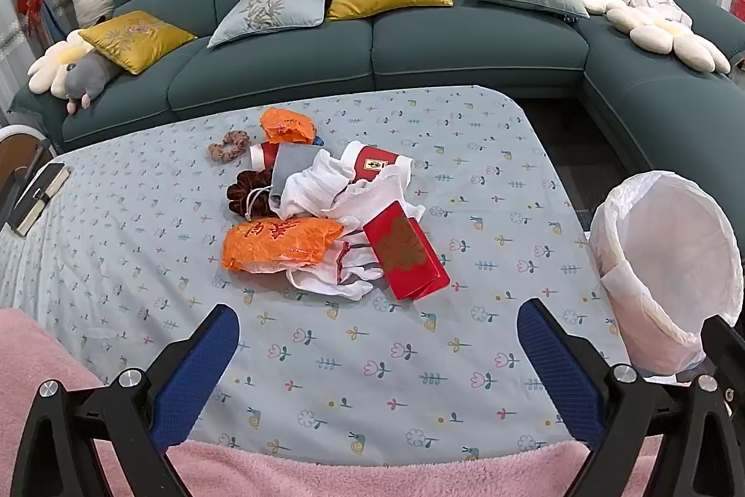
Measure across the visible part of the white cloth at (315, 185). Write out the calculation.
Real size ≈ 8.4 cm
Edge pixels: (295, 215), (335, 158)
Apparent size = √((335 - 295)² + (215 - 158)²) = 70 px
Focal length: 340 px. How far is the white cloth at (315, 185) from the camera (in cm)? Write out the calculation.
Depth = focal length · real size / apparent size = 340 · 8.4 / 70 = 40.8 cm
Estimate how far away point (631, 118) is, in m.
0.68
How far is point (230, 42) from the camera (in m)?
1.04
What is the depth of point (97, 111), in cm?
98.3
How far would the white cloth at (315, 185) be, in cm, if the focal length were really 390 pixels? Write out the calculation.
Depth = focal length · real size / apparent size = 390 · 8.4 / 70 = 46.8 cm
